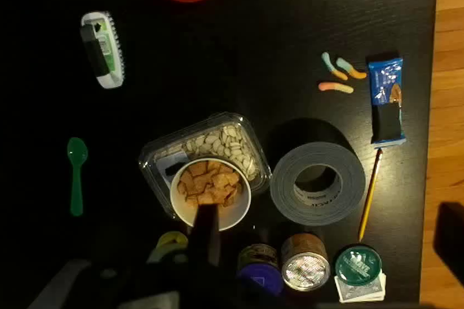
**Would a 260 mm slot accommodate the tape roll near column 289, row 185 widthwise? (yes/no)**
Yes

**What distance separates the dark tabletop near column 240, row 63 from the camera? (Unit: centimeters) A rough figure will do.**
62

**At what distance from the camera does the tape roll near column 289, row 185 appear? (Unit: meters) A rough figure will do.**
0.67

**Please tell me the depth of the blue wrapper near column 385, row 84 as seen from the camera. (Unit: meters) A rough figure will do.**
0.62

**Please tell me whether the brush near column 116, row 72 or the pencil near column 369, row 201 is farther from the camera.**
pencil

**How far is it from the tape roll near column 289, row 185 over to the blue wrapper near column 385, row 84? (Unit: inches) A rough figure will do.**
9

